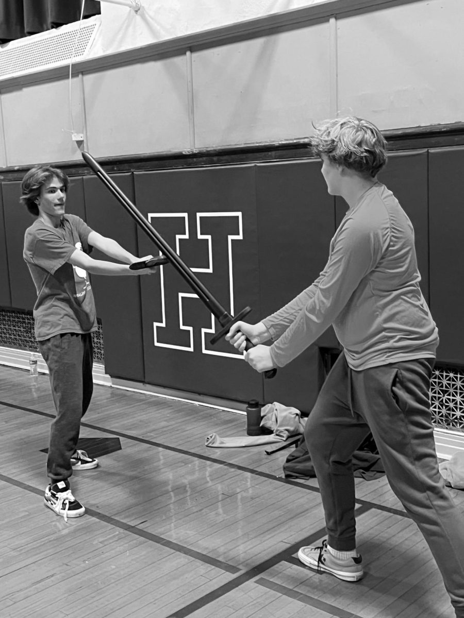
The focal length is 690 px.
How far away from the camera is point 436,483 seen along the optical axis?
2096 millimetres

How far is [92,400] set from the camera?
521cm

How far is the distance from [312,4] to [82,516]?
3.02m

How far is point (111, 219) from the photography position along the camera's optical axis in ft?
17.5

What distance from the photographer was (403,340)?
2.15 meters

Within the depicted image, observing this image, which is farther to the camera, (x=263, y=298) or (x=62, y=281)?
(x=263, y=298)

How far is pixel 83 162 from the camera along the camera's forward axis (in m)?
5.54

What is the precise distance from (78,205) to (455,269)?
3.20m

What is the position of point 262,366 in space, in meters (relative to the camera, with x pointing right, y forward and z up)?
(0.10, 2.38, -0.20)

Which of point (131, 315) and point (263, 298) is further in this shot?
point (131, 315)

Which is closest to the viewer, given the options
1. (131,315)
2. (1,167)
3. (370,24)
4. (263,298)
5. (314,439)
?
(314,439)

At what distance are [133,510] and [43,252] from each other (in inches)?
51.0

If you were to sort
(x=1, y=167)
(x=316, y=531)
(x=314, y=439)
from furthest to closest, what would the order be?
(x=1, y=167) > (x=316, y=531) > (x=314, y=439)

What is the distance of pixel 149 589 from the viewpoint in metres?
2.58

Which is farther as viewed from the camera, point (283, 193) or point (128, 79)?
point (128, 79)

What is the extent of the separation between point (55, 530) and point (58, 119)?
3.78m

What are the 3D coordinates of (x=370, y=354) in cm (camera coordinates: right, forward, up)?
(44, 219, -14)

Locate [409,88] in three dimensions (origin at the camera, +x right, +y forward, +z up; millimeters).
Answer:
(942, 3670, 1171)

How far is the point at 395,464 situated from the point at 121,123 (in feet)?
12.8

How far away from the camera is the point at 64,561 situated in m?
2.83

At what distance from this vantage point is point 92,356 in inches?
138

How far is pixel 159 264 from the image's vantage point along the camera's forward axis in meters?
2.91

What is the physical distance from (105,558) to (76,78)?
4.03m
